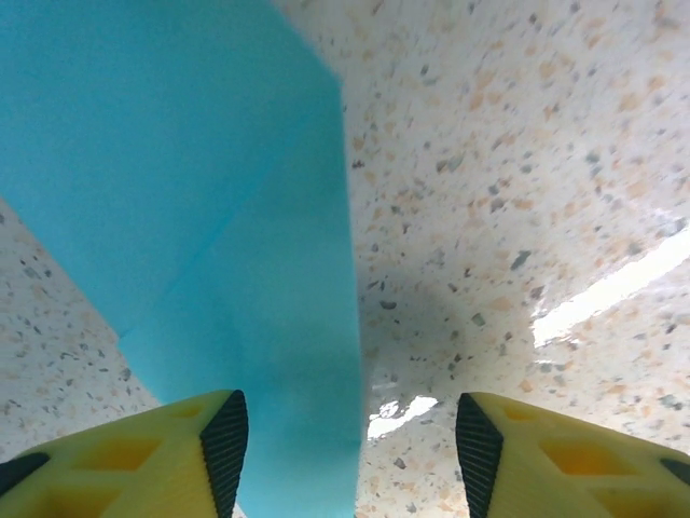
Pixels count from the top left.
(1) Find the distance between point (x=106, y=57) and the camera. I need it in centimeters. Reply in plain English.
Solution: The distance from the camera to point (x=106, y=57) is 10.6 centimeters.
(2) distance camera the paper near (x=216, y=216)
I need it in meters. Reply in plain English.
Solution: In camera coordinates, the paper near (x=216, y=216) has a depth of 0.111 meters.
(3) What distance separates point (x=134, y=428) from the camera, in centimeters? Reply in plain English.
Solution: Point (x=134, y=428) sits 7.2 centimeters from the camera.
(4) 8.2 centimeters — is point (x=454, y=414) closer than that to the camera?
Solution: No
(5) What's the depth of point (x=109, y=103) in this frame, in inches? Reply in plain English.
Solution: The z-distance from the camera to point (x=109, y=103) is 4.3 inches.
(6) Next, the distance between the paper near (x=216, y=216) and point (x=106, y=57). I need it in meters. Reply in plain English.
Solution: Measured in 3D, the distance from the paper near (x=216, y=216) to point (x=106, y=57) is 0.048 meters.
